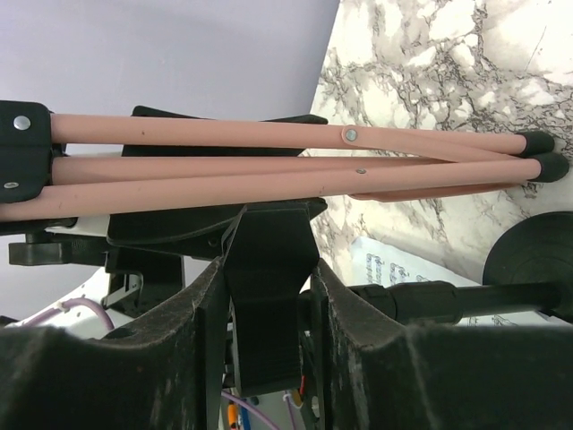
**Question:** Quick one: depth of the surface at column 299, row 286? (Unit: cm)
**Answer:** Roughly 13.8 centimeters.

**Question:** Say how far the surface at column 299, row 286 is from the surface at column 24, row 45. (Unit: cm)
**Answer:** Estimated: 59.0 centimeters.

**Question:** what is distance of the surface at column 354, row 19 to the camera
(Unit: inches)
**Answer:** I'd say 19.7 inches.

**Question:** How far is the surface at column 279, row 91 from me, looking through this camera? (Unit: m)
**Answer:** Looks like 0.631 meters.

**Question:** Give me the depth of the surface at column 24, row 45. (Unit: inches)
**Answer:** It's 19.5 inches away.

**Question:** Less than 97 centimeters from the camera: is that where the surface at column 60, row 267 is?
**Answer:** Yes

